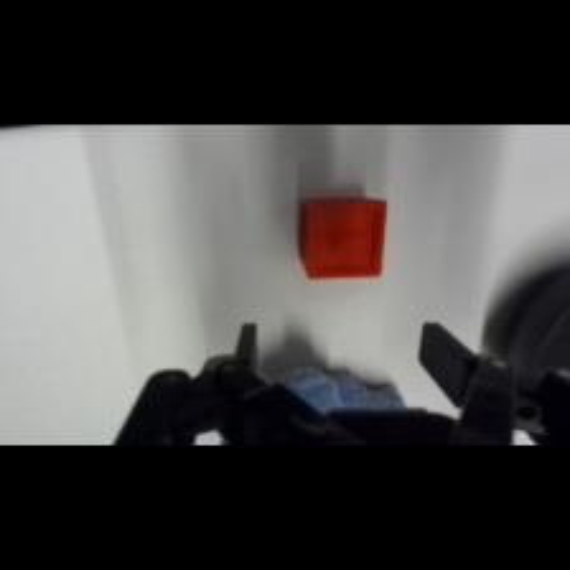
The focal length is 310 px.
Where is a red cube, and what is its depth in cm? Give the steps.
Location: (339, 237)
Endpoints: (301, 239), (382, 239)
Span in the image = 382 - 301 = 81 px
Actual span ~ 5.9 cm
Distance from the camera = focal length * actual span / span in the image = 310 * 5.9 / 81 = 22.6 cm
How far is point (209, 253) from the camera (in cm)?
27.1
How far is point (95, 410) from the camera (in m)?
0.317
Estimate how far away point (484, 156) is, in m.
0.253
